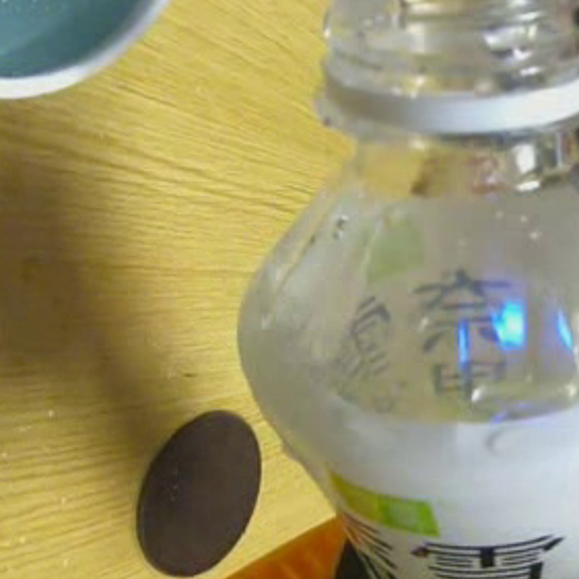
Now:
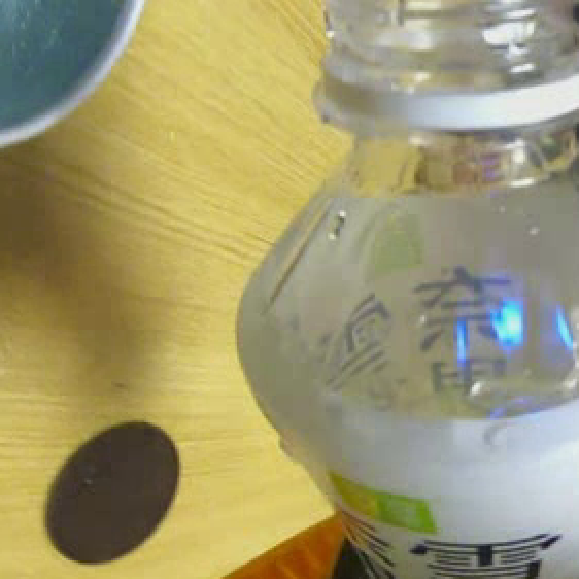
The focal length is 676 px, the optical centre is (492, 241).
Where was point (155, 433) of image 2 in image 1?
[233, 421]
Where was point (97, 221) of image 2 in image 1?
[136, 196]
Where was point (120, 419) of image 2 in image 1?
[196, 411]
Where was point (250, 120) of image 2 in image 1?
[270, 65]
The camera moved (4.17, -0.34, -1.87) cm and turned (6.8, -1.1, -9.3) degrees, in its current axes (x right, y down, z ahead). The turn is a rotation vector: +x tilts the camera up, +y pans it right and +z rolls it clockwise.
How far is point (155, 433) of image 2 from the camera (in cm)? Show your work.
Match in image 1: (233, 421)
Lens distortion: too large to triangulate
Depth ~ 32.4 cm
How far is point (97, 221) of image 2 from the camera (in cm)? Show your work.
Match in image 1: (136, 196)
Lens distortion: too large to triangulate
Depth ~ 25.9 cm
